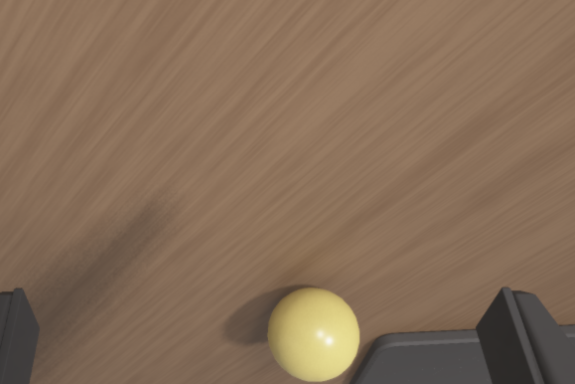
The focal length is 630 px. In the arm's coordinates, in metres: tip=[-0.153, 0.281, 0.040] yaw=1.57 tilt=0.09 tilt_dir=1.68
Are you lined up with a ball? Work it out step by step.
Ball: at (313, 334)
Where the gripper would land: (214, 28)
Offset right in the image ≈ 0.041 m
Offset up in the image ≈ -0.143 m
Image right, in the arm's axes = (cos(yaw), sin(yaw)) = (cos(1.57), sin(1.57)) = (0.001, 1.000)
Image up, in the arm's axes = (-sin(yaw), cos(yaw)) = (-1.000, 0.001)
Move = offset right · image right + offset up · image up = 0.041 · (0.001, 1.000) + (-0.143) · (-1.000, 0.001) = (0.143, 0.041) m
New position = tip + move = (-0.153, 0.281) + (0.143, 0.041) = (-0.010, 0.322) m
Distance to move = √(0.143² + 0.041²) = 0.149 m
Lined up (within 0.02 m)? 0.149 ≥ 0.02, so no
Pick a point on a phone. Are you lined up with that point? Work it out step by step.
Phone: at (451, 360)
Where the gripper would land: (214, 28)
Offset right in the image ≈ 0.138 m
Offset up in the image ≈ -0.238 m
Image right, in the arm's axes = (cos(yaw), sin(yaw)) = (cos(1.57), sin(1.57)) = (0.001, 1.000)
Image up, in the arm's axes = (-sin(yaw), cos(yaw)) = (-1.000, 0.001)
Move = offset right · image right + offset up · image up = 0.138 · (0.001, 1.000) + (-0.238) · (-1.000, 0.001) = (0.238, 0.138) m
New position = tip + move = (-0.153, 0.281) + (0.238, 0.138) = (0.085, 0.419) m
Distance to move = √(0.238² + 0.138²) = 0.275 m
Lined up (within 0.02 m)? 0.275 ≥ 0.02, so no
